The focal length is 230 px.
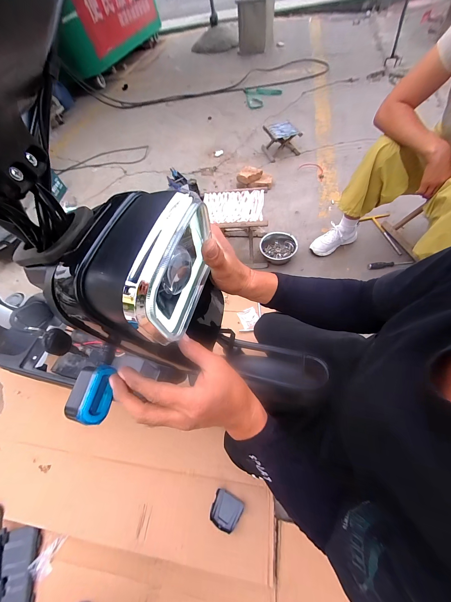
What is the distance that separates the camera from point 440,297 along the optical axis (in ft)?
0.832

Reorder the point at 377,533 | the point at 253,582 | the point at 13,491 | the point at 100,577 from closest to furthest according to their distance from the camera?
the point at 377,533
the point at 253,582
the point at 100,577
the point at 13,491

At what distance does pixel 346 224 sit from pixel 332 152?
0.879 m

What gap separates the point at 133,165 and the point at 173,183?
675mm

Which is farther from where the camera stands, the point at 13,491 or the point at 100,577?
the point at 13,491

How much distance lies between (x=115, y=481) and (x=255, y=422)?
0.765 meters

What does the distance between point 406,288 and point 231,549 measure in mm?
799

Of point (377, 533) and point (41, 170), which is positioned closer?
point (41, 170)

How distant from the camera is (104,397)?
260 millimetres

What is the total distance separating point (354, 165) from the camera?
1.561 meters

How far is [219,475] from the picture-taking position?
74.5 centimetres

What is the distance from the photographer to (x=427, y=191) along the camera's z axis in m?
0.744

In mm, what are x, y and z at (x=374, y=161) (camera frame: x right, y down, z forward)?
(512, -478, 791)

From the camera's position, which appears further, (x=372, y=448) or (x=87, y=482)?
(x=87, y=482)

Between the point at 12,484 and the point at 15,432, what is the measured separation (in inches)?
6.85

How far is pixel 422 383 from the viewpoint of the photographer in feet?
0.714

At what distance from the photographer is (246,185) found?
146.8cm

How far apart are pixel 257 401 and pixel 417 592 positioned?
184mm

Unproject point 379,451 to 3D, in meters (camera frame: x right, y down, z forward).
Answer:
(0.172, 0.169, 0.258)

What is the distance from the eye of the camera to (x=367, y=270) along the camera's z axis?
1081 mm

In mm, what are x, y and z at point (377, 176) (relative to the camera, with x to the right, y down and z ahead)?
(545, -448, 826)

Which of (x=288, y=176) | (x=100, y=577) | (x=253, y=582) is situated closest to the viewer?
(x=253, y=582)

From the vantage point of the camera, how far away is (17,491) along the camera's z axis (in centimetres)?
77.3
